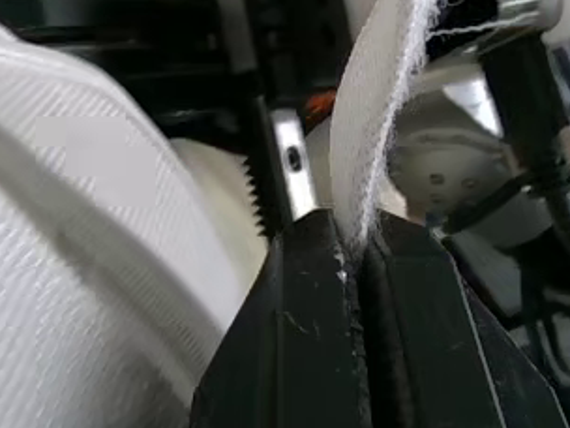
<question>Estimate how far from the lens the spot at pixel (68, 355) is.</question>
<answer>7.4 centimetres or so.</answer>
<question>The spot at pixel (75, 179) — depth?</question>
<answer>Roughly 8.8 centimetres.</answer>
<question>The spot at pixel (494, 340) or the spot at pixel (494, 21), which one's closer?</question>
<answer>The spot at pixel (494, 340) is closest.</answer>
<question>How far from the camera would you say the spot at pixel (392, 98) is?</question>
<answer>It's roughly 7.7 centimetres from the lens.</answer>
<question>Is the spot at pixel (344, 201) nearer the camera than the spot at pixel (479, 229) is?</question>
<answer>Yes</answer>
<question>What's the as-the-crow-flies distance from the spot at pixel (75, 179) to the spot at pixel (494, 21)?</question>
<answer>Around 9.0 centimetres, point to point.</answer>
